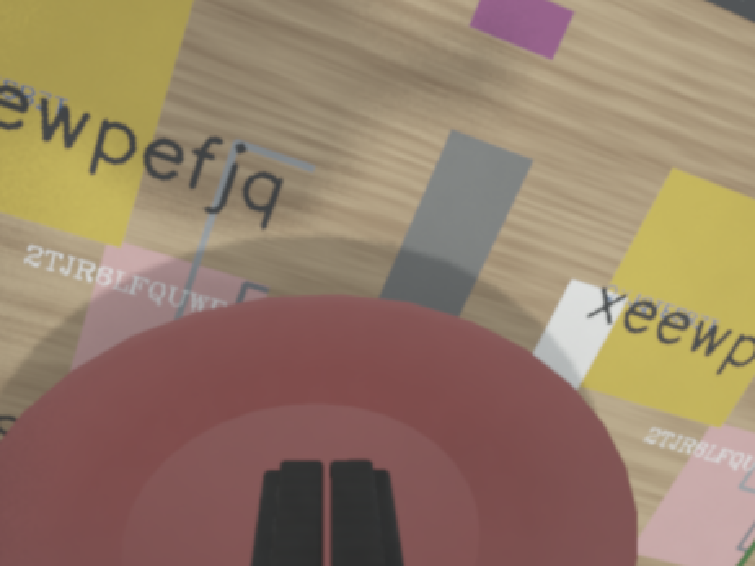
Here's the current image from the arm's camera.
1. For the plate at (268,393), what's the left/right correction for the gripper? Tell me briefly.
Around 15 millimetres left.
2. Compute the lateral displacement of the surface at (175,488) from the center of the fingertips. Answer in a sentence.
It's 43 millimetres left.
3. Along the approach direction, how far must the gripper still advance to reach the plate at (268,393)? Tell me briefly.
74 millimetres.
